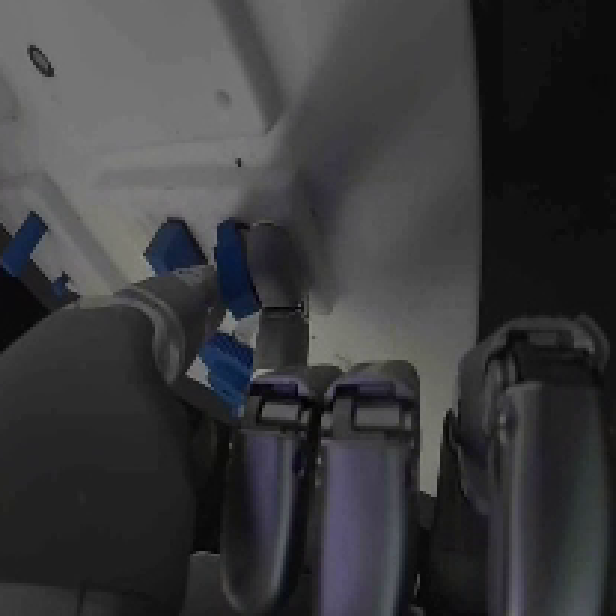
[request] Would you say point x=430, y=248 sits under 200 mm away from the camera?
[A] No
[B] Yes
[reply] [B]
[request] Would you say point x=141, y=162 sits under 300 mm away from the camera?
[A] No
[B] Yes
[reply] [B]
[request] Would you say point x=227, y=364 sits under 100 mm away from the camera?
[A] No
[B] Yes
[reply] [A]
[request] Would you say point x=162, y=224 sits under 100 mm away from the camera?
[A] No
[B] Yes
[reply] [A]
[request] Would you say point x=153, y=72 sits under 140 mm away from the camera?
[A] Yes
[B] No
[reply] [A]
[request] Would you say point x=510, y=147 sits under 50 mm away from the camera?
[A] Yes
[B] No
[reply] [B]
